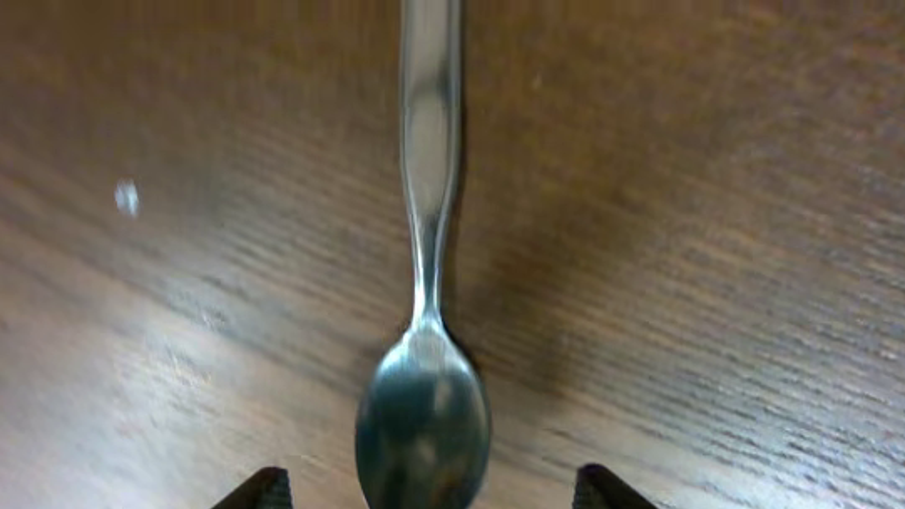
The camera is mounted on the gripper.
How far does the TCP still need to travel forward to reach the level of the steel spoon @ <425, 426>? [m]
The steel spoon @ <425, 426> is 0.013 m ahead.
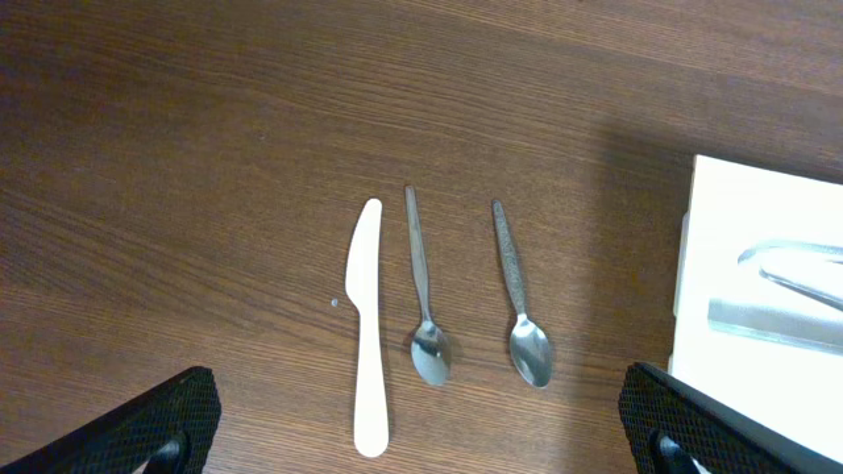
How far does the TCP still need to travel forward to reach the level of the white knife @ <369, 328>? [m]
The white knife @ <369, 328> is 0.168 m ahead.
